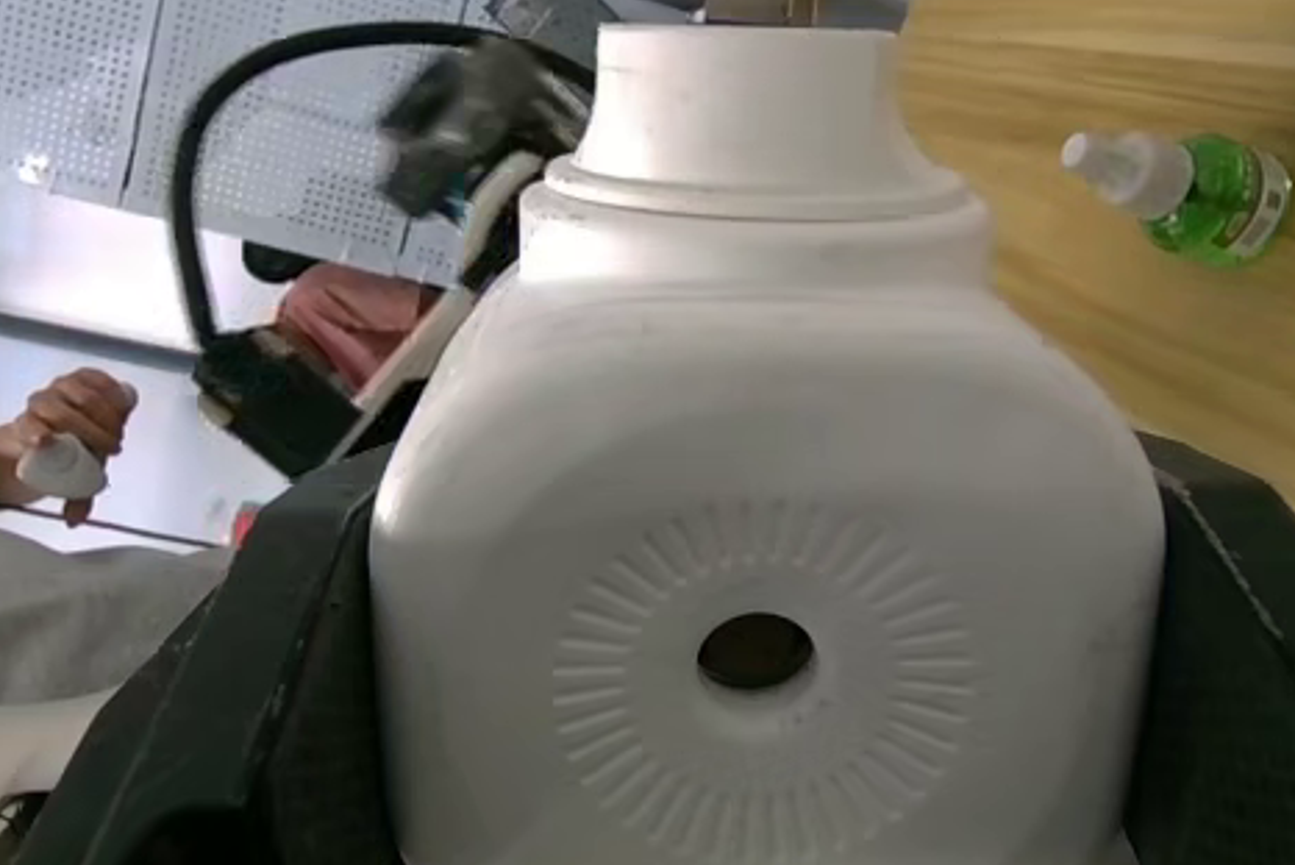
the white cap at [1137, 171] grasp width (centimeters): 2.5
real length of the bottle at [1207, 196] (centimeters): 7.5
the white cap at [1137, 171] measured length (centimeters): 3.7
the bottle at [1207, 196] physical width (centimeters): 3.6
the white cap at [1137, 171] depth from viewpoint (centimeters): 36.3
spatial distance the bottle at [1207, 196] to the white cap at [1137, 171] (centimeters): 2.5
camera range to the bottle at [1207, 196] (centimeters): 36.3
